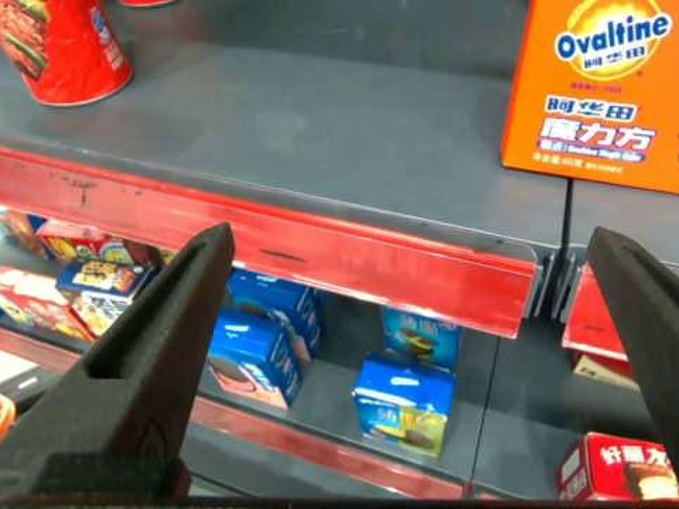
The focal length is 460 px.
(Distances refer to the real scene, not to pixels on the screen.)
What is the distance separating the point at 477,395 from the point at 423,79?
0.450m

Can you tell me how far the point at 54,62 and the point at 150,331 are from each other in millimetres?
301

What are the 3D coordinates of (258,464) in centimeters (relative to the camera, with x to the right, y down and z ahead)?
(-12.0, 31.5, 70.4)

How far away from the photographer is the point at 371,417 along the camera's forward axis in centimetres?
54.2

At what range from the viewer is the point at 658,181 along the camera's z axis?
0.212 m

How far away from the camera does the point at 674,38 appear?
168 millimetres

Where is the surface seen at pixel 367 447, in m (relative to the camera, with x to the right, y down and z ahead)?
(0.037, 0.250, 0.596)

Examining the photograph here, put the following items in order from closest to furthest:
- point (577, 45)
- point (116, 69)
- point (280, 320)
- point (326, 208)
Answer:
point (577, 45), point (326, 208), point (116, 69), point (280, 320)

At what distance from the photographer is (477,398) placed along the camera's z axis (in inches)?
23.89

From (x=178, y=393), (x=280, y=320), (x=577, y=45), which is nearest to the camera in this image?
(x=178, y=393)

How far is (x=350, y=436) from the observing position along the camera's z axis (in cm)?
61.1

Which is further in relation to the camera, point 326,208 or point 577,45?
point 326,208

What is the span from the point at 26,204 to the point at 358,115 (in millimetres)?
229

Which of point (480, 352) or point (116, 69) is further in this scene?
point (480, 352)

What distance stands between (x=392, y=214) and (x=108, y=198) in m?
0.177

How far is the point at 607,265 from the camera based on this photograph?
105mm

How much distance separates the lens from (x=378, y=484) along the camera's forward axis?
0.614 metres

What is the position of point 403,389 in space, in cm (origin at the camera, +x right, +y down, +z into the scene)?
(7.1, 14.7, 49.6)

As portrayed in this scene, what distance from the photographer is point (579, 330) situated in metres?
0.209

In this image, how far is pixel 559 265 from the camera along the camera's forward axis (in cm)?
20.9

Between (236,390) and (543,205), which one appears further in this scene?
(236,390)

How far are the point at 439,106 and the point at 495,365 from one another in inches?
17.73

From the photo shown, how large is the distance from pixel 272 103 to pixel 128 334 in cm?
25.4
